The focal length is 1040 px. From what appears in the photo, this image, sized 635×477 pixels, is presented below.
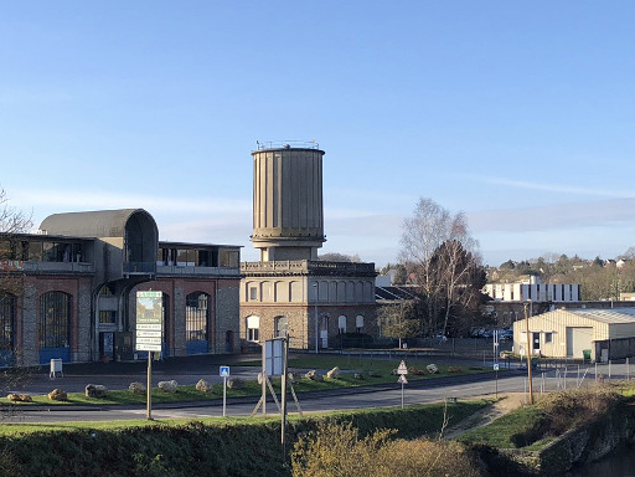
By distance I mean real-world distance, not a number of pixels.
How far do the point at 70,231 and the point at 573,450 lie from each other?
90.7 feet

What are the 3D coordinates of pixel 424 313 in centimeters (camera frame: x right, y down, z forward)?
(804, 568, 7976)

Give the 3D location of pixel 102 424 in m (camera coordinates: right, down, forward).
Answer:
(-6.27, 5.41, 30.06)

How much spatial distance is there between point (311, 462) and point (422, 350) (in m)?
48.8

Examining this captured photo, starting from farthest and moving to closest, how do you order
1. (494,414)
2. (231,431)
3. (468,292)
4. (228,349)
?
(468,292), (228,349), (494,414), (231,431)

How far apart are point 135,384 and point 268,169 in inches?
1434

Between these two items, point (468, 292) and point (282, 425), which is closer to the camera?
point (282, 425)

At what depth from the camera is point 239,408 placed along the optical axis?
3907cm

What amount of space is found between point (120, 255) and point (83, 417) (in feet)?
68.3

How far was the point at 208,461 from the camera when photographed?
98.1 feet

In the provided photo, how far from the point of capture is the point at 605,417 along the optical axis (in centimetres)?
4442

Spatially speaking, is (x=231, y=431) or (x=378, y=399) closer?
(x=231, y=431)

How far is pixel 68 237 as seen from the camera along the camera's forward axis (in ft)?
170

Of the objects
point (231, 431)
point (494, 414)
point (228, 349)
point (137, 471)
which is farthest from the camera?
point (228, 349)

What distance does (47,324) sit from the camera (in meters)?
50.3

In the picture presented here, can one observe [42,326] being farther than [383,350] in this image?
No

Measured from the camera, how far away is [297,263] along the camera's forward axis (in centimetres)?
7485

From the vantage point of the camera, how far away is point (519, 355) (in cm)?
6662

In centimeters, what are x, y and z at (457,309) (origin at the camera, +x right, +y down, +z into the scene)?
(1052, 543, 8038)

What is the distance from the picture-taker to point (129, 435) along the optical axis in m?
28.1

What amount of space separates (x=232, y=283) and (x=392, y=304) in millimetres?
18258

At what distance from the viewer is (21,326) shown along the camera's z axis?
4884cm

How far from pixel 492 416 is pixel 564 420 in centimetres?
280
